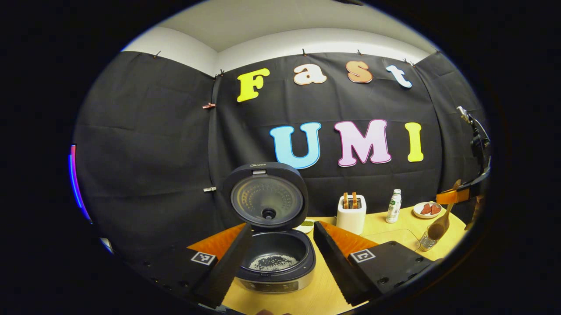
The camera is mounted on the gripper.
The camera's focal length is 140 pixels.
The photo places point (188, 225) at a depth of 69 centimeters.
The depth of point (375, 225) is 51 centimeters.
Seen from the camera, of point (221, 140) and point (241, 171) the further one is point (221, 140).
Point (274, 145) is at a depth of 93 centimeters.
Point (264, 74) is at a depth of 93 centimeters.
By my estimate, point (350, 129) is 78 centimeters from the camera.
The vector from point (221, 140) to point (350, 129) has a length of 93 centimeters.
